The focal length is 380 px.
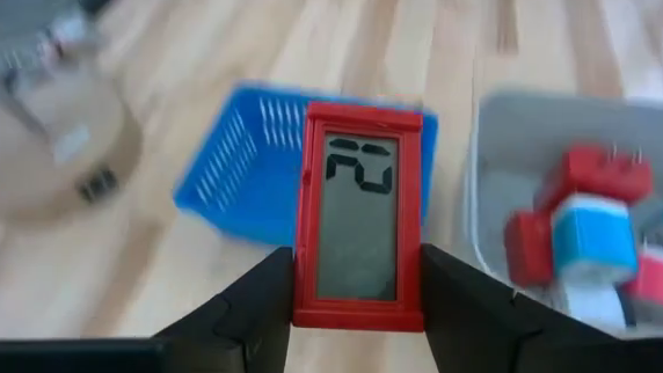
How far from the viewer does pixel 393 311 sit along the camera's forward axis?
3.75 inches

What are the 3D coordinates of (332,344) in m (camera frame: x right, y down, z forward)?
(0.000, 0.100, 0.234)

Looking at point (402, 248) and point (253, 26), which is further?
point (253, 26)

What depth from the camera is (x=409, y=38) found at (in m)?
0.41

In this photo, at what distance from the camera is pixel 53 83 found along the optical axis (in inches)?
13.41

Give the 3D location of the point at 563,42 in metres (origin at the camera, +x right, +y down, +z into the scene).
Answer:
(0.242, -0.150, 0.397)

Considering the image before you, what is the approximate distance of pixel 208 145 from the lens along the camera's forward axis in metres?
0.26

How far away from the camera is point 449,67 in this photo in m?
0.38

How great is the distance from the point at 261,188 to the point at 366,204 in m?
0.21

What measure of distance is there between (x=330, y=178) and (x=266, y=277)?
0.122 ft

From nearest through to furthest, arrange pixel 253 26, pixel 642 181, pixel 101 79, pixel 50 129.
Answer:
pixel 642 181
pixel 50 129
pixel 101 79
pixel 253 26

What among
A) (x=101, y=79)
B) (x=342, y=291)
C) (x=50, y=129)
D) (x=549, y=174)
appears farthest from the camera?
(x=101, y=79)

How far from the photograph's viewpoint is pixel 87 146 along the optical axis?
0.969 feet

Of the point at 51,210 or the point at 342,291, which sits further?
the point at 51,210

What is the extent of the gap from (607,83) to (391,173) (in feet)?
1.19

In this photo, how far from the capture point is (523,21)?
0.42 meters

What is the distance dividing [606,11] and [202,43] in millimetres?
452

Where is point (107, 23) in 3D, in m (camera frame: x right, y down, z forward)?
(-0.275, -0.200, 0.457)

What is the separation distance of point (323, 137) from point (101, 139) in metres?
0.26

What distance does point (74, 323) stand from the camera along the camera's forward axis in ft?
0.81

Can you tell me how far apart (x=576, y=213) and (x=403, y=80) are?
21.2 centimetres

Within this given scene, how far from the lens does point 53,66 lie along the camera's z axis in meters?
0.37

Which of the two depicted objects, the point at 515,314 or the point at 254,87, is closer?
the point at 515,314
